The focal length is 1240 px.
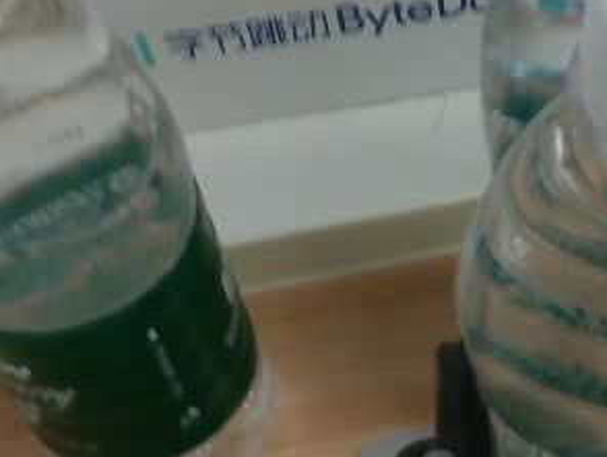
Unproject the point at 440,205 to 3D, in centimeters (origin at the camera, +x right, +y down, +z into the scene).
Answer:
(4.1, -0.7, 37.0)

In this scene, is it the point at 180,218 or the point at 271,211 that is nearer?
the point at 180,218

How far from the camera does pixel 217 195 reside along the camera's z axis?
1.347 ft

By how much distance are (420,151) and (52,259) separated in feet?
0.600

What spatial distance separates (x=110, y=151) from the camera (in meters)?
0.244

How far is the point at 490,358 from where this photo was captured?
0.164 metres

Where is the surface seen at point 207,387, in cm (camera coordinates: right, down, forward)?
(-2.3, 3.8, 30.4)

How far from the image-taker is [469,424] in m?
0.160

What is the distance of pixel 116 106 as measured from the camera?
0.243m

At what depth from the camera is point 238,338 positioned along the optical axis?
312 millimetres

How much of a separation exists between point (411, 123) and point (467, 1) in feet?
0.159

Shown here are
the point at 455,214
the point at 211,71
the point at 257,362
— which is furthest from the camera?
the point at 211,71

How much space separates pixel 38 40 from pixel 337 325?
0.166 metres

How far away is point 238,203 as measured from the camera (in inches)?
16.01

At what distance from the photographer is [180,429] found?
1.006 feet

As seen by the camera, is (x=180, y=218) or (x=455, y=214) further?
(x=455, y=214)

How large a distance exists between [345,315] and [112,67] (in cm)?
15.0

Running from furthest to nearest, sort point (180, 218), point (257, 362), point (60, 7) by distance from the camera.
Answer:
point (257, 362), point (180, 218), point (60, 7)

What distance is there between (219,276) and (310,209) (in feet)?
0.357

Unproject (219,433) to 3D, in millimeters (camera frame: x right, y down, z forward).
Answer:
(-21, 52, 318)

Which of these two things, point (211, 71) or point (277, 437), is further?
point (211, 71)

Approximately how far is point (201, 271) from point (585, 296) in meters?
0.149

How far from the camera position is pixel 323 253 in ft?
1.242
